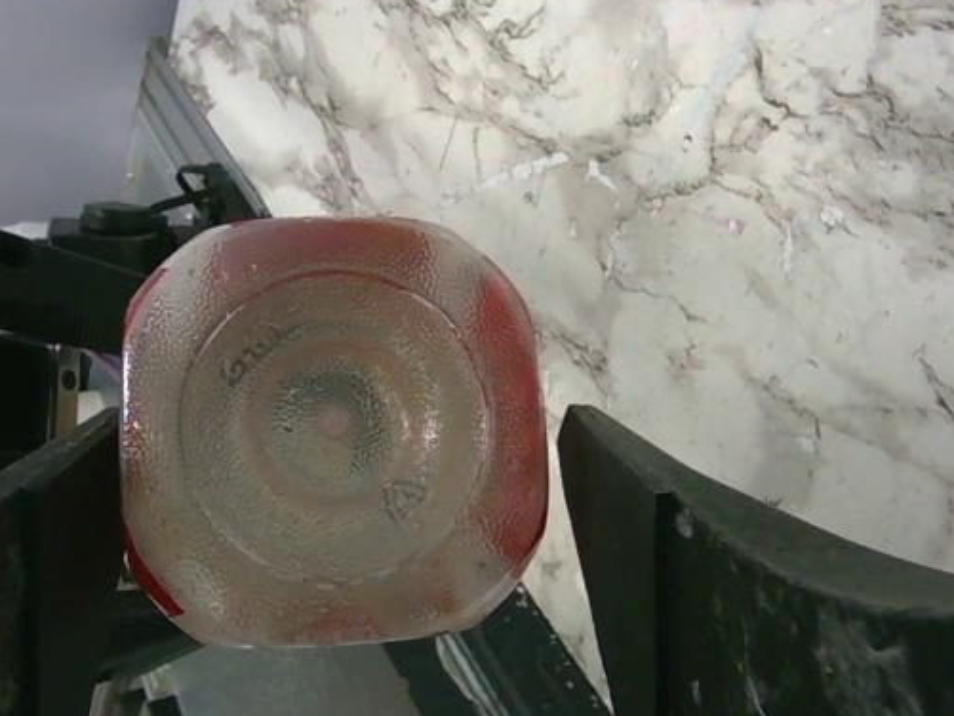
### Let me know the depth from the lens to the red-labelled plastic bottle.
approx. 12.3 cm

